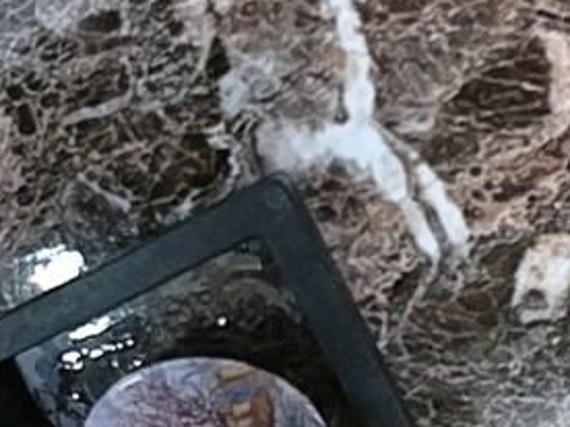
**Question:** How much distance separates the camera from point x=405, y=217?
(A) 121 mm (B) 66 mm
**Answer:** A

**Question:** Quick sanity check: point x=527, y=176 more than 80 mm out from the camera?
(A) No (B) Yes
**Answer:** B

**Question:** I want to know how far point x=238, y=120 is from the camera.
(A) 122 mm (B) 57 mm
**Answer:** A

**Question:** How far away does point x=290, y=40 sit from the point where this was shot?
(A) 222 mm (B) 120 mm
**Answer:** B

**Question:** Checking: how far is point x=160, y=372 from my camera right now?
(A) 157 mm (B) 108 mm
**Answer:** B

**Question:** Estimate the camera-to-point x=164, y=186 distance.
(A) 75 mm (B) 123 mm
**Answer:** B

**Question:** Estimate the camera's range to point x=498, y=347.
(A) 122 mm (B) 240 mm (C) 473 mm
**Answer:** A

